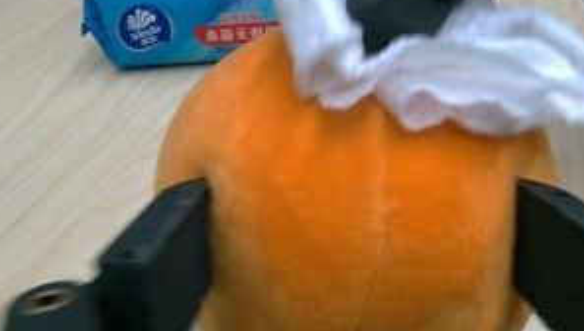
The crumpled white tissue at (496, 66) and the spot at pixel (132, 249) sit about 7.7 centimeters from each other.
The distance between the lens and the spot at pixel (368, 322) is 7.3 centimeters.
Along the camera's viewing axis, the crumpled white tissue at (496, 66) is 8.7 centimeters out.
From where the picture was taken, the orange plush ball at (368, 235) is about 7.2 centimeters away.
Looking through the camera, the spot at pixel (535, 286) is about 8.1 centimeters away.
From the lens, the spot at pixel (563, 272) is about 7.3 centimeters away.
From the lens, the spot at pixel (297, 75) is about 8.6 centimeters away.
